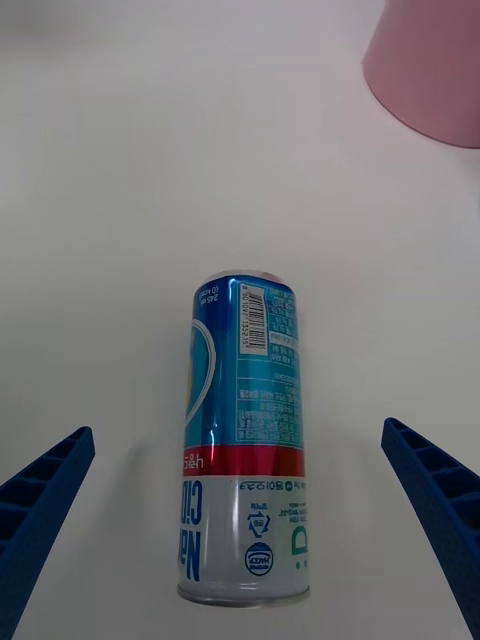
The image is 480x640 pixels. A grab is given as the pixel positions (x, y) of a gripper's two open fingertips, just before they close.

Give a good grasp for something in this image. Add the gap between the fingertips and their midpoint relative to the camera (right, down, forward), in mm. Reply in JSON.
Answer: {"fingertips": [[161, 423], [314, 427]], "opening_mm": 72, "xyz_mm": [2, 48, 183]}

